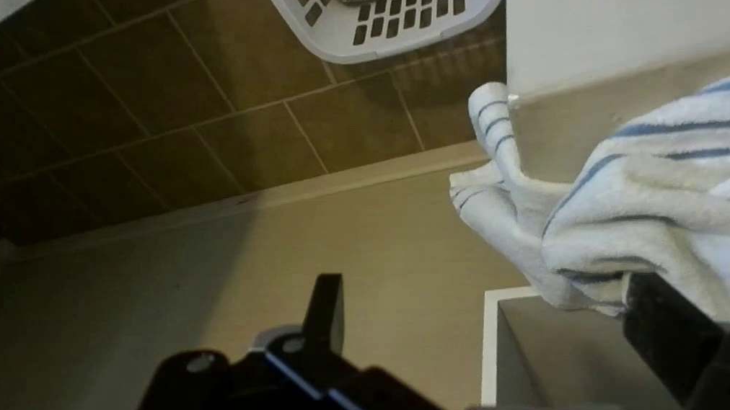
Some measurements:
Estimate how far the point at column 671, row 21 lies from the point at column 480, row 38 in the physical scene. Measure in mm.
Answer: 873 millimetres
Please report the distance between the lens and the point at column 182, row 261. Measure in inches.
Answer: 62.6 inches
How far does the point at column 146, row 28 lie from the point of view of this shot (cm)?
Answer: 132.8 centimetres
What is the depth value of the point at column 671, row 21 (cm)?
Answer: 35.6 centimetres
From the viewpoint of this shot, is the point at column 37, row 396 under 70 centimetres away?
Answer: no
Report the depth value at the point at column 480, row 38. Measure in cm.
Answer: 119.2 centimetres
